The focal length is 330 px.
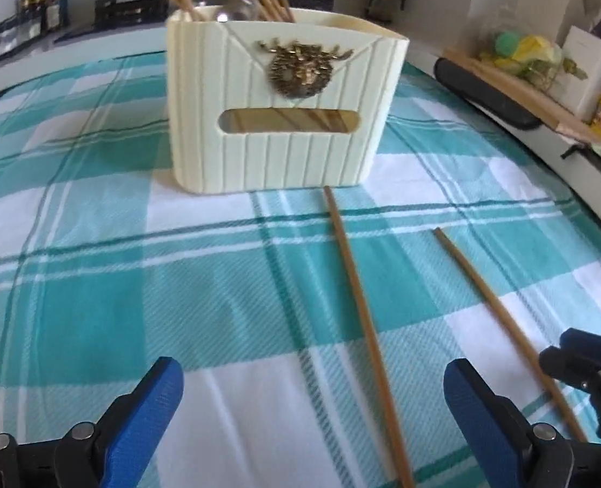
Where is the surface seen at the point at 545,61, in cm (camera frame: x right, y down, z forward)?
(60.5, -47.7, 57.8)

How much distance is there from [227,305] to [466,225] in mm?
202

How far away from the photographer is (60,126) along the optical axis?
304mm

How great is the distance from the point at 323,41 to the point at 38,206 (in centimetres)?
24.4

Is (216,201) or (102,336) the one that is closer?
(102,336)

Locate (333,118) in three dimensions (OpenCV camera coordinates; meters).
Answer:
(0.022, -0.087, 0.219)

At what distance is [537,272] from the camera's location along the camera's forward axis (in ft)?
0.750

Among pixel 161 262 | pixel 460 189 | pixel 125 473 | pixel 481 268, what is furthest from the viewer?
pixel 460 189

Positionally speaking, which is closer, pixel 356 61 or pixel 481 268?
pixel 356 61

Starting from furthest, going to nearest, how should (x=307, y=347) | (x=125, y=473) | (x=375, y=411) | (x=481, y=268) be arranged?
(x=481, y=268) > (x=307, y=347) > (x=375, y=411) > (x=125, y=473)

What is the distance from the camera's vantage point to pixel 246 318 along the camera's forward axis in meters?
0.169

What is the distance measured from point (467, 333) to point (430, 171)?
0.596 ft

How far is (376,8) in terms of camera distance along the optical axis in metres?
0.957

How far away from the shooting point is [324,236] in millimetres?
221

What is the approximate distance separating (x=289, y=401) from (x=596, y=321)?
26.8cm

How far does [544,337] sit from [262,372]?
192mm

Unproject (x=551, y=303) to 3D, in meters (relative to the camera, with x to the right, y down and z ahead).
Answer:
(0.197, 0.043, 0.205)

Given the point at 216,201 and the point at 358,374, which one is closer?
the point at 358,374

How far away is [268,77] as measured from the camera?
0.608 feet

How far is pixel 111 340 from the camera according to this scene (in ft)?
0.484

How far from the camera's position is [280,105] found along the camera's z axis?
20.1 cm

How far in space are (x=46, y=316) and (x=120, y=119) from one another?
0.827ft

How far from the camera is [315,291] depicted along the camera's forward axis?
187mm
